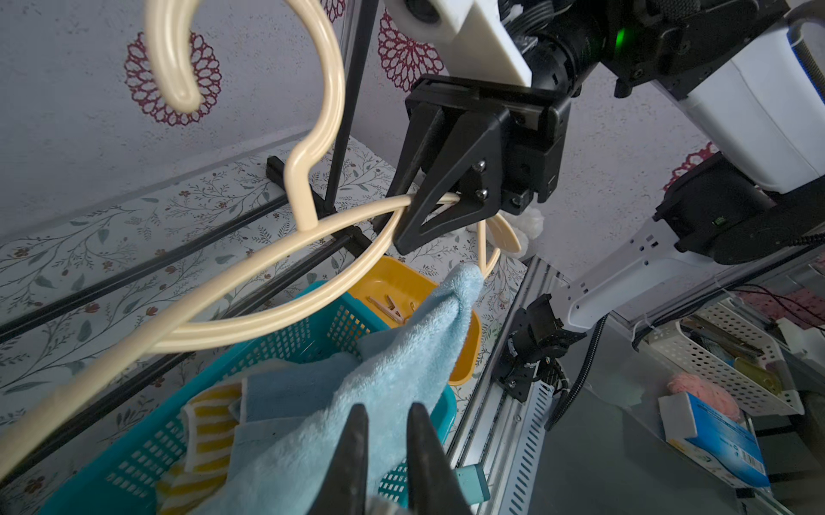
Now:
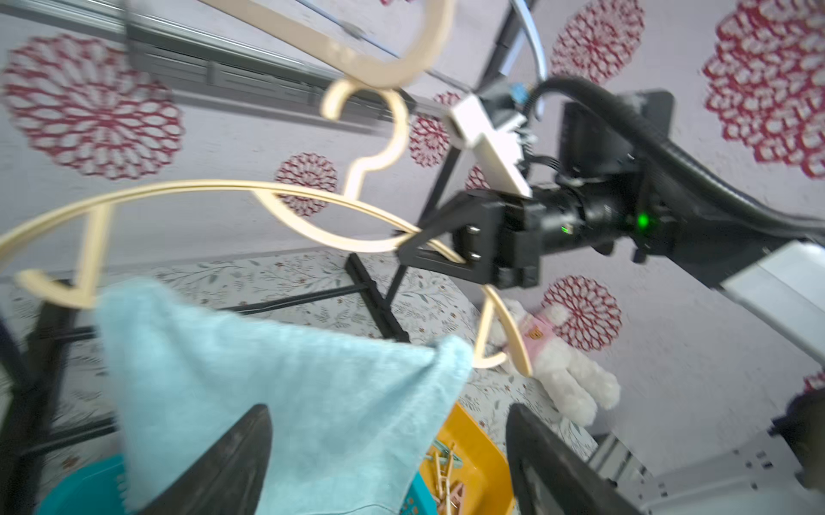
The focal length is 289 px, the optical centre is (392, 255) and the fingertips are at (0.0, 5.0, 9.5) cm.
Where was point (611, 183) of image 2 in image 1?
[580, 4]
